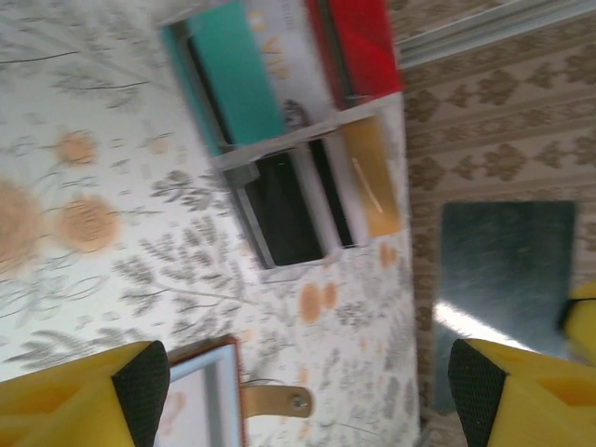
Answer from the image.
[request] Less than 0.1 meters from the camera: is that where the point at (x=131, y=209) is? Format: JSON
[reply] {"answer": false}
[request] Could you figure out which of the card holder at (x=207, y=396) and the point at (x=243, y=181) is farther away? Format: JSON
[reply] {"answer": "point at (x=243, y=181)"}
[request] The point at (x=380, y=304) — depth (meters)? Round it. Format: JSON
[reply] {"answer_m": 0.51}
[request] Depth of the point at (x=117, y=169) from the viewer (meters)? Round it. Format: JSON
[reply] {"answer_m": 0.20}
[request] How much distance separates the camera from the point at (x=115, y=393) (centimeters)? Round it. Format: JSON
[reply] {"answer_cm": 7}
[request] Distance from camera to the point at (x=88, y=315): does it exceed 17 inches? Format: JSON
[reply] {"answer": false}
